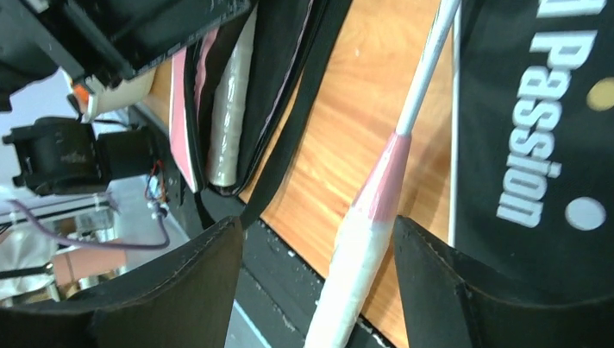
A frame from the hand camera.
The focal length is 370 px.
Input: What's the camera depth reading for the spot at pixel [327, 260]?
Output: About 27.0 cm
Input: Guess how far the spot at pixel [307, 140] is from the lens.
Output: About 26.2 cm
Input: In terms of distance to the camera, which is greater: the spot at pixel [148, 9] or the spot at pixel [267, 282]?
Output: The spot at pixel [267, 282]
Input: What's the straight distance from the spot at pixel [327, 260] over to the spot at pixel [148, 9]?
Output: About 19.7 cm
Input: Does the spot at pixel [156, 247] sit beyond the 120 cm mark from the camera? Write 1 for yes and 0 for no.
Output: 0
